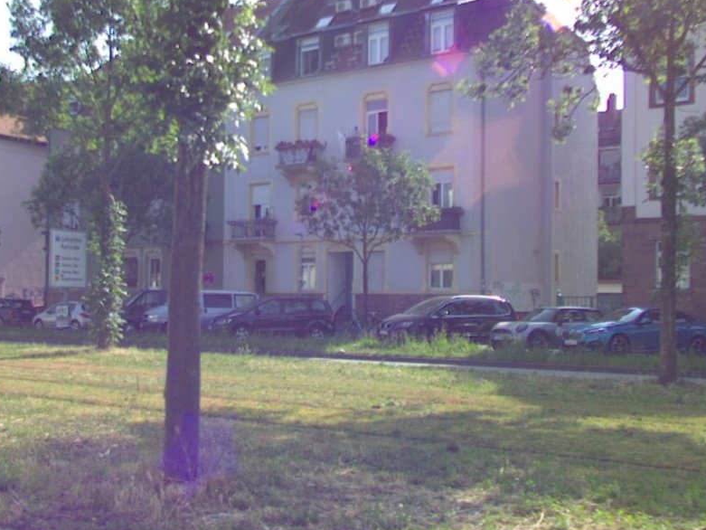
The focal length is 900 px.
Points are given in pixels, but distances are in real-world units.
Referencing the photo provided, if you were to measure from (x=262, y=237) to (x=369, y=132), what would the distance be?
24.8 feet

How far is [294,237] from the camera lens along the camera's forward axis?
4414 cm

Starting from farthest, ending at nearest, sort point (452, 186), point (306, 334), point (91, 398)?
1. point (452, 186)
2. point (306, 334)
3. point (91, 398)

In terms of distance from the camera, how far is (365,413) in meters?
10.8

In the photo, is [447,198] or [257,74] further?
[447,198]

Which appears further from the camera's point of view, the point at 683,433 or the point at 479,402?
the point at 479,402

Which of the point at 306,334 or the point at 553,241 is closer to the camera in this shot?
the point at 306,334

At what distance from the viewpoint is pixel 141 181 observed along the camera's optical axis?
36.3 meters

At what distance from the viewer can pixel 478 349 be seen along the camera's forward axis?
85.2 feet

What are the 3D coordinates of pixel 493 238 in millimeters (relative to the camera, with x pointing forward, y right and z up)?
(39087, 5805, 1105)

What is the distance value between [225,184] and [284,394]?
34.8 metres

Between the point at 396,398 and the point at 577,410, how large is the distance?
2.37 meters

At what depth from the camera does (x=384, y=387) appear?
14494 millimetres

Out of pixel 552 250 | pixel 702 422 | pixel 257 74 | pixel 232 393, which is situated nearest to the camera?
pixel 257 74

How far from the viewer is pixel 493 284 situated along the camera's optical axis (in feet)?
128

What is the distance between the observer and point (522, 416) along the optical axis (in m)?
10.8

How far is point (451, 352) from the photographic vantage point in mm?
26478

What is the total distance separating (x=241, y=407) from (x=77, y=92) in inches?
549

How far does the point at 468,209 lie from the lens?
129ft

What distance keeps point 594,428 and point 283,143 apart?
36248 mm

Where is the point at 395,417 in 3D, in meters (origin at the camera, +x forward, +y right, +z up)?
(10.53, 0.46, -1.71)

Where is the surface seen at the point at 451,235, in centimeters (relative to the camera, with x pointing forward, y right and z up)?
(3860, 402, 121)

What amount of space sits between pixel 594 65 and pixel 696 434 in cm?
705
